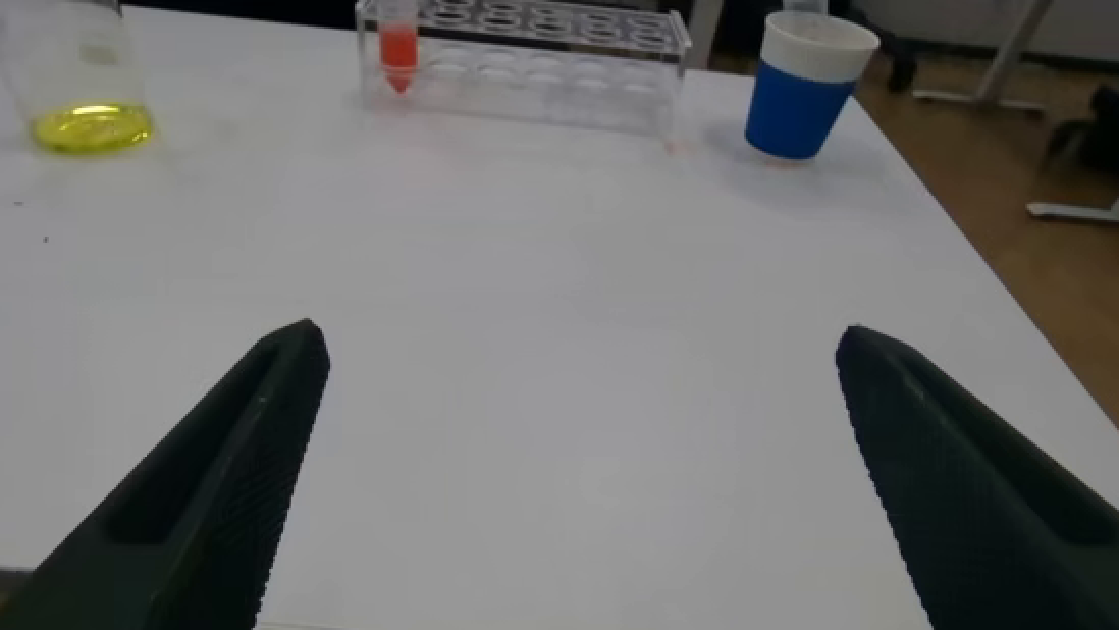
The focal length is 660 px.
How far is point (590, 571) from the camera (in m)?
0.245
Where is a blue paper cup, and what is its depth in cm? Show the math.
Location: (816, 49)
Edge pixels: (757, 77), (849, 95)
Apparent span = √((849 - 757)² + (95 - 77)²) = 94 px
True span ≈ 6.5 cm
Depth = focal length · true span / apparent span = 660 · 6.5 / 94 = 45.6 cm
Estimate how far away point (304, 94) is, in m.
0.512
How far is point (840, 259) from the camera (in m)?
0.415
